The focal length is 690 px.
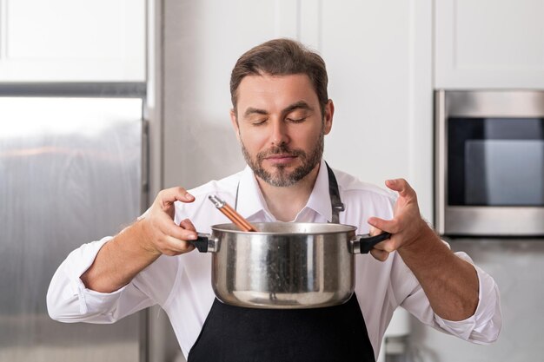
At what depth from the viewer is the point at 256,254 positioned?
92 cm

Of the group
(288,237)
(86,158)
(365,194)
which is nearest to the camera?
(288,237)

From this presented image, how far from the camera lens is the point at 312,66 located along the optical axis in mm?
1348

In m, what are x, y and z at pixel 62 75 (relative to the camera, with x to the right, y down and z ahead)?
(-0.66, -0.33, 2.15)

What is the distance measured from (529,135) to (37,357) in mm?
1719

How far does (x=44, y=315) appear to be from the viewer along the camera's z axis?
207 cm

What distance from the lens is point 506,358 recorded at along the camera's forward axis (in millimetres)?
2424

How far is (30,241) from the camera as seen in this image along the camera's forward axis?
2074 millimetres

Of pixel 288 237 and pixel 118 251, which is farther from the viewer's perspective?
pixel 118 251

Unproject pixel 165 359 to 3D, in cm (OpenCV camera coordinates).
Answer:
(-35, 60, 229)

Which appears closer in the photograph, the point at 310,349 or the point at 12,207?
the point at 310,349

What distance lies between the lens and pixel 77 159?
2.06 metres

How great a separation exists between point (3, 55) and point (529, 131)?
171 cm

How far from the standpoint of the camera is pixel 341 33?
2293 mm

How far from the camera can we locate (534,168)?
2.29 m

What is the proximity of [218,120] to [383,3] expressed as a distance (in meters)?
0.68

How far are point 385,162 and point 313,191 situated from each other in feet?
3.16

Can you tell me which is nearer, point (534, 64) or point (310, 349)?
point (310, 349)

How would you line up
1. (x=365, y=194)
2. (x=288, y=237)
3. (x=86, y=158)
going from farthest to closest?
(x=86, y=158), (x=365, y=194), (x=288, y=237)

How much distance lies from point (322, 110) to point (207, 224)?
13.3 inches

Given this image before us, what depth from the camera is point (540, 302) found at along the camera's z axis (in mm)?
2439

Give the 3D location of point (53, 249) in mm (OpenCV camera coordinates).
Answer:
(-659, 207, 2070)

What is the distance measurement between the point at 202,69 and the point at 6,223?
0.80 m
